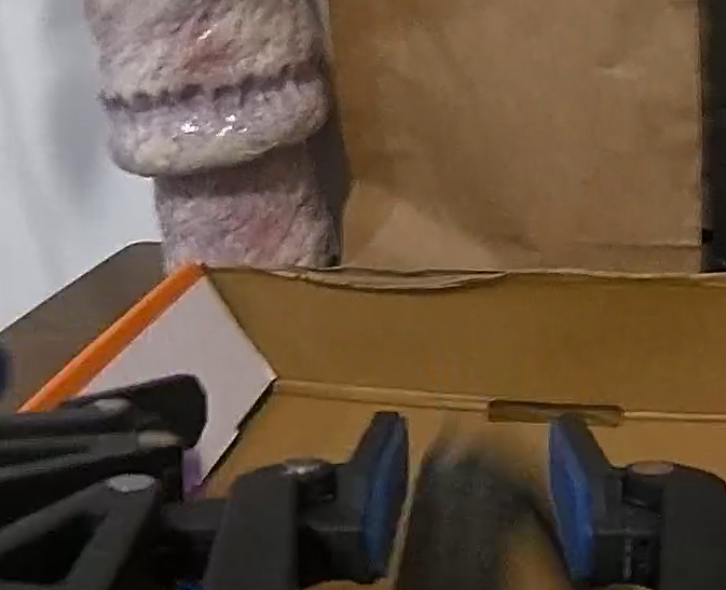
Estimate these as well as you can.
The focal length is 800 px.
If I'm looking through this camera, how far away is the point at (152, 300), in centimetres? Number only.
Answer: 34.0
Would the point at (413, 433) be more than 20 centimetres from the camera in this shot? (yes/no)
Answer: Yes
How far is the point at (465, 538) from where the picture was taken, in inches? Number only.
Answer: 11.3
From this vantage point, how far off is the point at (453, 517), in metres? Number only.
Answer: 0.297
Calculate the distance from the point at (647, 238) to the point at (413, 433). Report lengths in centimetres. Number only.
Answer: 14.1
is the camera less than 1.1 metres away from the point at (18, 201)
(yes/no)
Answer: Yes
